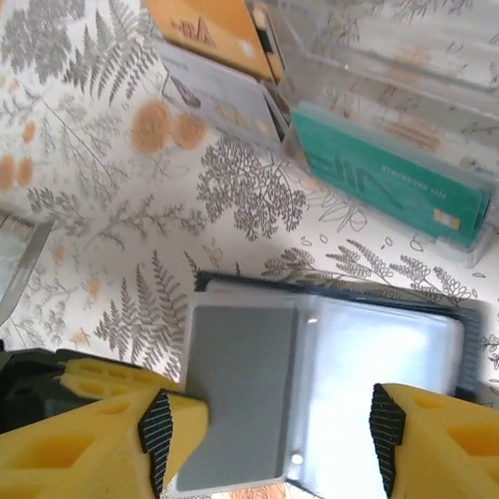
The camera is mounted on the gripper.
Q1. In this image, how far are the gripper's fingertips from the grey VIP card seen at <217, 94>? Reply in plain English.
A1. Around 16.9 cm to the grey VIP card seen at <217, 94>.

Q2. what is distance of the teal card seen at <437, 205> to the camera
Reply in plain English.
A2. 15.4 cm or so.

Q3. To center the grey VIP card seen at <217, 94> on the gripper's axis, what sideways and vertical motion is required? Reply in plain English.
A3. To center the grey VIP card seen at <217, 94> on the tool axis, the gripper moves 2.5 cm left and 5.6 cm up.

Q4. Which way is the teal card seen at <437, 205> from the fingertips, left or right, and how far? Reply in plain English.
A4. From here, 6.5 cm right.

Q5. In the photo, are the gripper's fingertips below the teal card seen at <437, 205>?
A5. Yes.

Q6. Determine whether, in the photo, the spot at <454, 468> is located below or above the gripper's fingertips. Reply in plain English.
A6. The spot at <454, 468> appears below the gripper's fingertips in the photo.

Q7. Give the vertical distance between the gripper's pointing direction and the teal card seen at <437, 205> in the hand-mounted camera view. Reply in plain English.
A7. Shift 2.2 cm up to line up.

